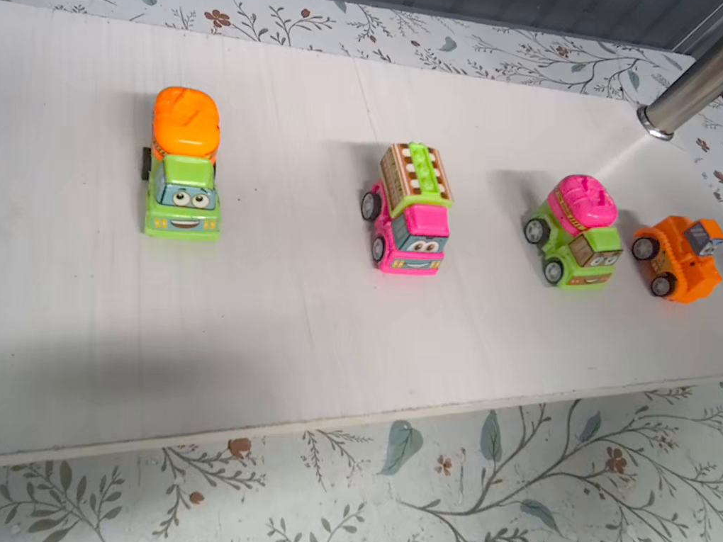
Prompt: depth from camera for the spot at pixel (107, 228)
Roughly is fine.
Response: Approximately 18 cm.

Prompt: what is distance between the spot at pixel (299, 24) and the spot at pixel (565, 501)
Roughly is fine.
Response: About 37 cm apart.

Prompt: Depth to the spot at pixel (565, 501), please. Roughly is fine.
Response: Estimated at 29 cm.

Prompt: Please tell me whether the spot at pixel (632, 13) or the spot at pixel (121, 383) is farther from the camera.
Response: The spot at pixel (632, 13) is further.

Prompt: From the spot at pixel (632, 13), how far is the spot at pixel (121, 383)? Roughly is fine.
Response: ~69 cm

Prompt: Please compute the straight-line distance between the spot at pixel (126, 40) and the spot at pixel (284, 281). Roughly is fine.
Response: Roughly 14 cm in a straight line.

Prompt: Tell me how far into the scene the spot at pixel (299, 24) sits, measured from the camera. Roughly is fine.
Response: About 40 cm from the camera.

